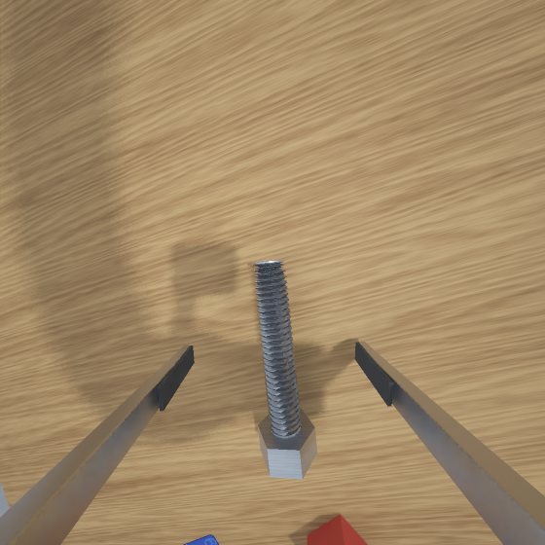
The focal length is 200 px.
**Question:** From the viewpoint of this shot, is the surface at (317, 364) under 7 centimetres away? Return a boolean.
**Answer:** false

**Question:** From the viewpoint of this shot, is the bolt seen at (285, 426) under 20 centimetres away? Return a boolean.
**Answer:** true

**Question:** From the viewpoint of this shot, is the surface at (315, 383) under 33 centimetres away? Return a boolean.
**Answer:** true

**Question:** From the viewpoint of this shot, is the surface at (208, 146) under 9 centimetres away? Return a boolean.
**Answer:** false

